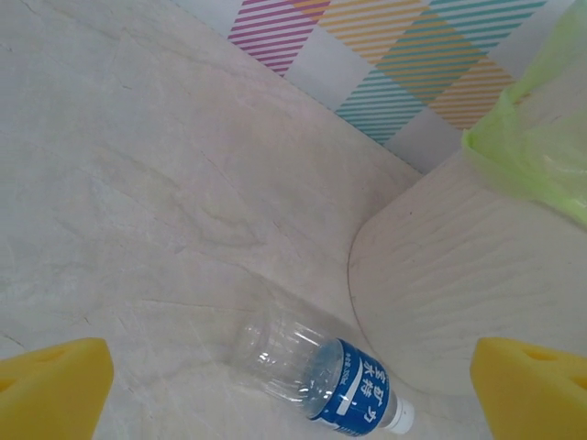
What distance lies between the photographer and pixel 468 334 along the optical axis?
0.859ft

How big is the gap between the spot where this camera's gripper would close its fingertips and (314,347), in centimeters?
26.0

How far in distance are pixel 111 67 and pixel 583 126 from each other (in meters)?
0.388

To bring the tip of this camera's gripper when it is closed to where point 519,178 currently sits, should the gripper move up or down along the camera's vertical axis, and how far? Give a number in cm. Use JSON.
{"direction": "up", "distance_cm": 6.1}

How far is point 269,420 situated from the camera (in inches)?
11.49

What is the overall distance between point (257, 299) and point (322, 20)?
32.8 centimetres

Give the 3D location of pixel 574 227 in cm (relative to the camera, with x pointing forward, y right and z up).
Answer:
(19.1, 15.4, -0.4)

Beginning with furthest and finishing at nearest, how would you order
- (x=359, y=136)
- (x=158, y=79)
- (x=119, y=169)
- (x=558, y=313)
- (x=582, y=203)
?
(x=359, y=136) > (x=158, y=79) > (x=119, y=169) > (x=558, y=313) > (x=582, y=203)

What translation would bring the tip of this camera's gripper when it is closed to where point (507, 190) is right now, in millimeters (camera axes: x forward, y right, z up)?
(130, 136, 55)

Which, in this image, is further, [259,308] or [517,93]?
[259,308]

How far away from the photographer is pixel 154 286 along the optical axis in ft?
0.961

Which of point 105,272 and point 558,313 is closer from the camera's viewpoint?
point 558,313

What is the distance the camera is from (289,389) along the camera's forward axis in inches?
12.20

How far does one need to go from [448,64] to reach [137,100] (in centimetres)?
35.0

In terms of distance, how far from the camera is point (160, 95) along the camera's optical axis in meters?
0.373

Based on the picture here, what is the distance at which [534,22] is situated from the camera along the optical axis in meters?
0.363

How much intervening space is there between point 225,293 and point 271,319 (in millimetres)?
48

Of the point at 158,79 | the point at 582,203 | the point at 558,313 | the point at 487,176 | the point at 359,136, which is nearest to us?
the point at 582,203

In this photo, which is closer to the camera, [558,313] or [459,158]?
[558,313]

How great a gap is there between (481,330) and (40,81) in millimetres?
416

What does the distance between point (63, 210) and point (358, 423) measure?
0.930ft

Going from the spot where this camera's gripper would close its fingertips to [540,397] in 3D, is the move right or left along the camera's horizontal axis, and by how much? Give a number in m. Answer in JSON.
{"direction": "right", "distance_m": 0.048}

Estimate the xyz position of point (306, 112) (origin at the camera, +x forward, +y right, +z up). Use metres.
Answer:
(0.471, 0.024, 0.142)

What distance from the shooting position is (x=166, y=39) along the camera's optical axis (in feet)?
1.335

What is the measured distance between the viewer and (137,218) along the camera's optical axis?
0.309 meters

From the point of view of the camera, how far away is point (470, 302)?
25.1 cm

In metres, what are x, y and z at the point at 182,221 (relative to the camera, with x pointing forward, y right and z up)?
(0.328, -0.096, 0.000)
